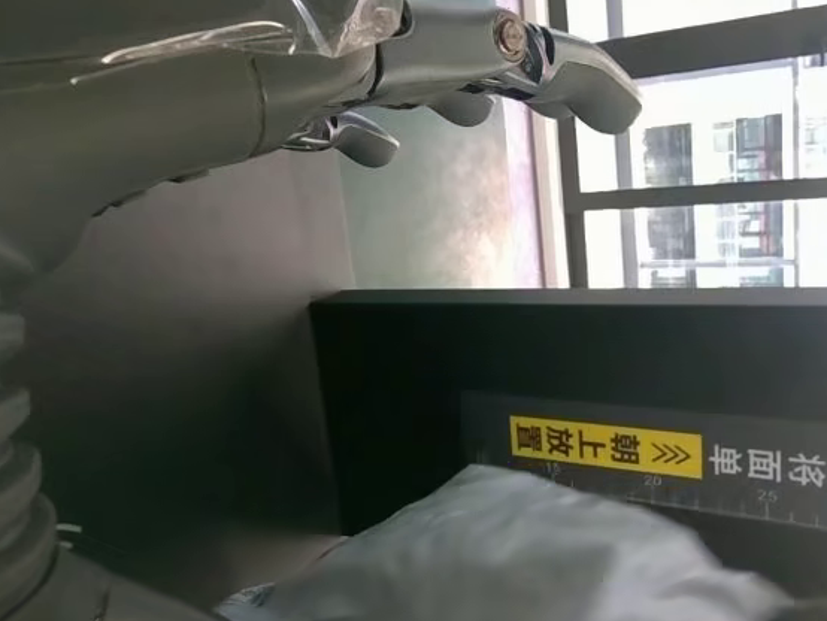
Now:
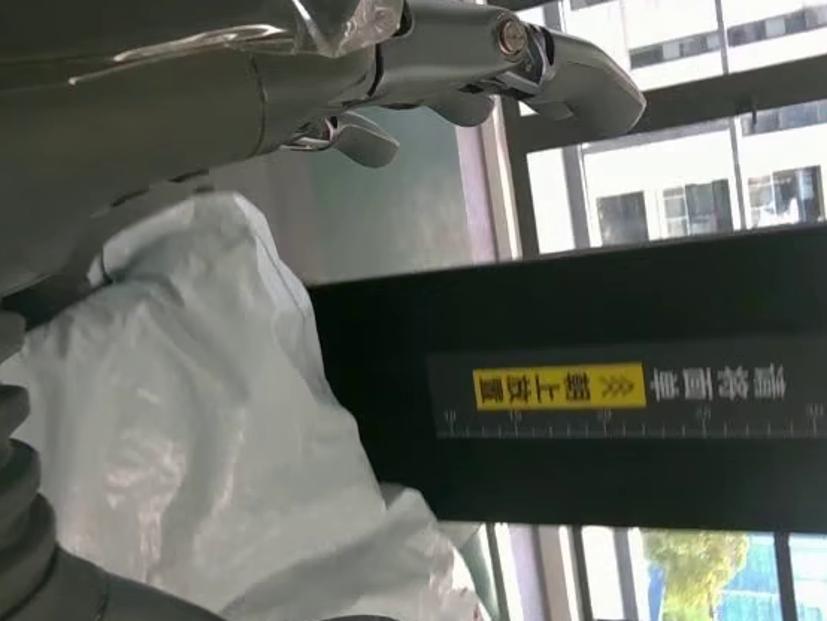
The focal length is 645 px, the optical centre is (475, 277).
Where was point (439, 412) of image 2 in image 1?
[469, 450]
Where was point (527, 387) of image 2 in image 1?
[569, 440]
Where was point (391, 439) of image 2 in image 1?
[417, 471]
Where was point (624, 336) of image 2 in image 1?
[684, 402]
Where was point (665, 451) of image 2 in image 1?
[718, 528]
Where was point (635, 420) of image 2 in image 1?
[687, 493]
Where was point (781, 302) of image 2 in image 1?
out of view
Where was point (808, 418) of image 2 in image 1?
out of view
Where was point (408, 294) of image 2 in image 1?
[440, 323]
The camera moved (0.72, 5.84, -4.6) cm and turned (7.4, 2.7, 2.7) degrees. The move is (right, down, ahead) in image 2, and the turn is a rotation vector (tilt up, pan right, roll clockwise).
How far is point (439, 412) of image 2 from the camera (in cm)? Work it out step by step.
In image 1: (469, 450)
Lens distortion: small
With the camera's turn undone = (469, 450) rotated by (-7.4, -2.7, -2.7) degrees = (448, 544)
Disparity in y = 544 - 412 = 132 px
Pixels from centre = 544 - 277 = 267 px
Depth = (focal length × move down - pixels from centre × move ahead) / disparity = (645 × 5.84 - 267 × (-4.6)) / 132 = (3766.8 - (-1228.2)) / 132 = 4995 / 132 = 37.8 cm
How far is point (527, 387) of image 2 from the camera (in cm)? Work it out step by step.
In image 1: (569, 440)
Lens distortion: small
With the camera's turn undone = (569, 440) rotated by (-7.4, -2.7, -2.7) degrees = (551, 527)
Disparity in y = 527 - 387 = 140 px
Pixels from centre = 527 - 277 = 250 px
Depth = (focal length × move down - pixels from centre × move ahead) / disparity = (645 × 5.84 - 250 × (-4.6)) / 140 = (3766.8 - (-1150)) / 140 = 4916.8 / 140 = 35.1 cm
